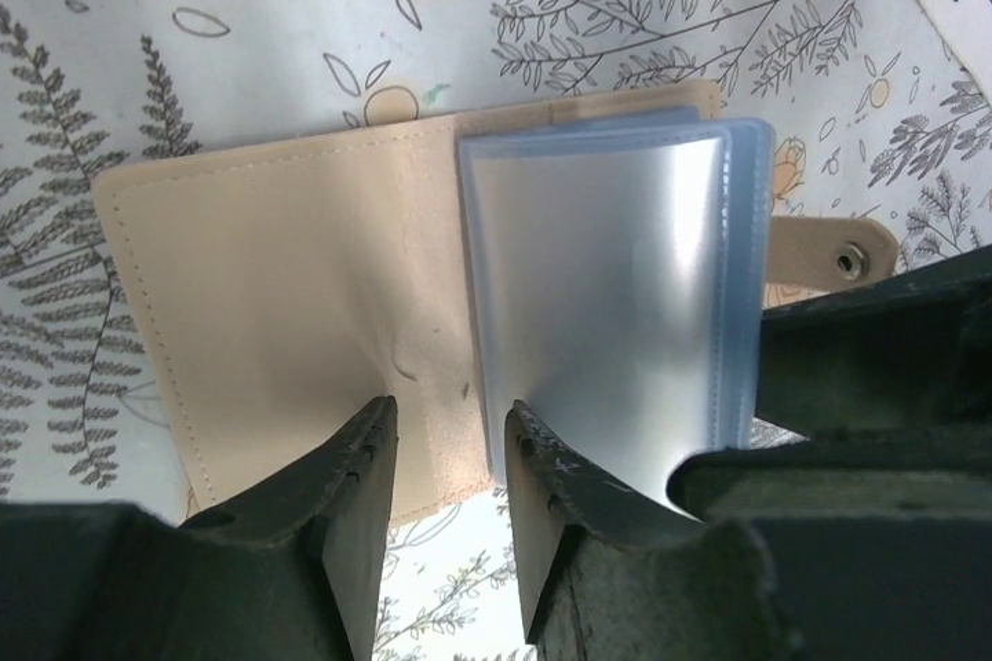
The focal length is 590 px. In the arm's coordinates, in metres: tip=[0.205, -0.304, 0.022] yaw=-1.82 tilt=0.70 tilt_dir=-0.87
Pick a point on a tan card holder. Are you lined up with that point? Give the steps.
Tan card holder: pixel (284, 276)
Where the gripper would land if it went straight down: (436, 401)
Gap right in the image ≈ -0.035 m
Gap up in the image ≈ 0.036 m
Image right, in the arm's axes = (cos(yaw), sin(yaw)) = (cos(-1.82), sin(-1.82)) = (-0.247, -0.969)
Image up, in the arm's axes = (-sin(yaw), cos(yaw)) = (0.969, -0.247)
Move = gap right × image right + gap up × image up = -0.035 × (-0.247, -0.969) + 0.036 × (0.969, -0.247) = (0.044, 0.025) m
Goal = tip + move = (0.205, -0.304) + (0.044, 0.025) = (0.249, -0.279) m
Length of the move = √(0.044² + 0.025²) = 0.051 m
Lined up (within 0.02 m)? 0.051 ≥ 0.02, so no
